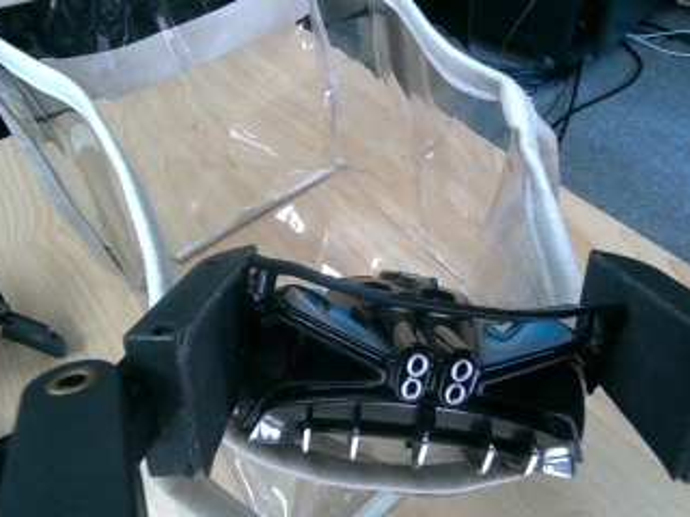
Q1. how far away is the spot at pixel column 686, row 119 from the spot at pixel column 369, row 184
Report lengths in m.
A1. 1.293 metres

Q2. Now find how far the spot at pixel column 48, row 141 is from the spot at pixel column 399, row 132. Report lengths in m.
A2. 0.288 metres

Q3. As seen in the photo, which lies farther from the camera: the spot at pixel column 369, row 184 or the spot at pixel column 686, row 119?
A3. The spot at pixel column 686, row 119

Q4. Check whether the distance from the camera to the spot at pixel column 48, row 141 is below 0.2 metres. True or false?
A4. False

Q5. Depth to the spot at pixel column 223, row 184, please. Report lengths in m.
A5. 0.435 metres

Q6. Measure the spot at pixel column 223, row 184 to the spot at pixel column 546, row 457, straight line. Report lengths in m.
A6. 0.396 metres

